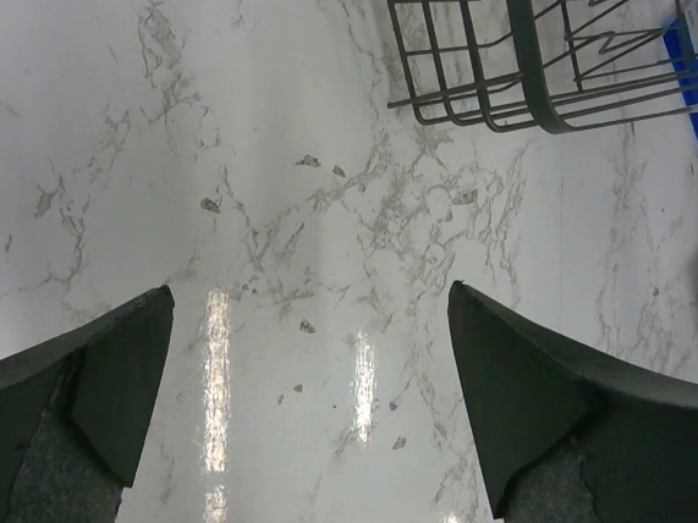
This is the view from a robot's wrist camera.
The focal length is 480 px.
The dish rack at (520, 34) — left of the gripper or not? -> no
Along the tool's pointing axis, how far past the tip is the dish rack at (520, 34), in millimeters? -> Close to 101 millimeters.
